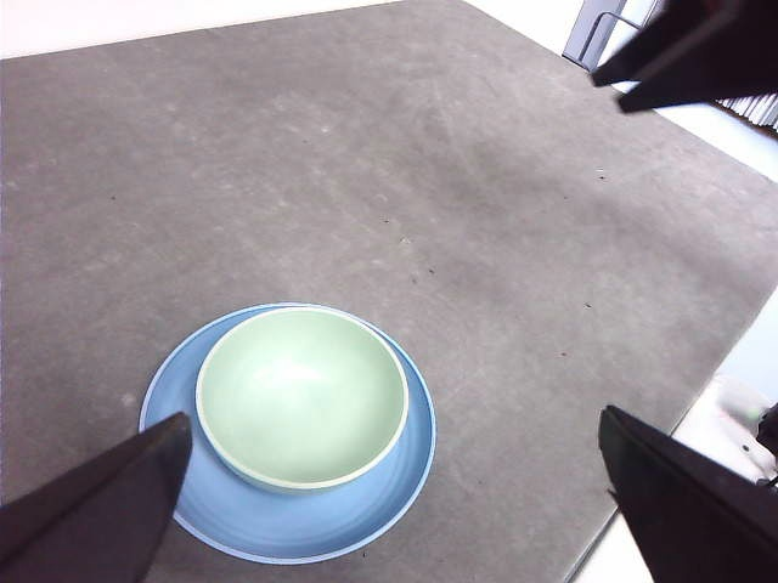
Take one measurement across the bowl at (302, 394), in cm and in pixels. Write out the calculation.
Actual span: about 13.8 cm
Edges: (196, 400), (407, 400)
Span in pixels = 407 - 196 = 211 px
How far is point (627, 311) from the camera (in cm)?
57.1
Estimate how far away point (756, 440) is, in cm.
48.5
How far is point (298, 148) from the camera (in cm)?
64.5
